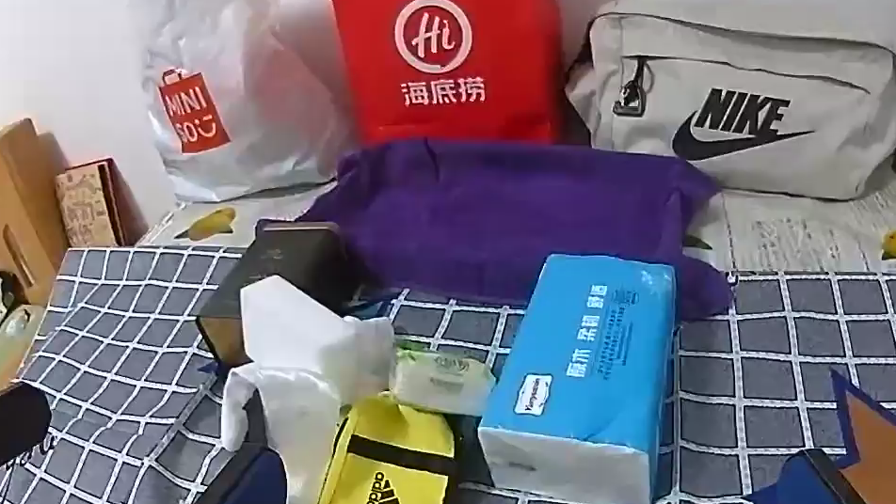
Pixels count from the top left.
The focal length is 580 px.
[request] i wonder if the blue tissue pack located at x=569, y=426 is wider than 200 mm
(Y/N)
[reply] N
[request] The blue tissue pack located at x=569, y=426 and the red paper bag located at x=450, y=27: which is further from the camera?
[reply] the red paper bag
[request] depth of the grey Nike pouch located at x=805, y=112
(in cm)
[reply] around 50.8 cm
